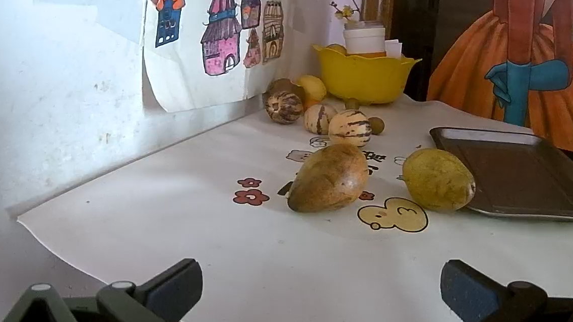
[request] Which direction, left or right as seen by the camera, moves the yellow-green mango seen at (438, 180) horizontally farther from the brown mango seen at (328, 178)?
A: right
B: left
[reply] A
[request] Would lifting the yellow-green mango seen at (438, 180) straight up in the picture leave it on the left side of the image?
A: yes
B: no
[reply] B
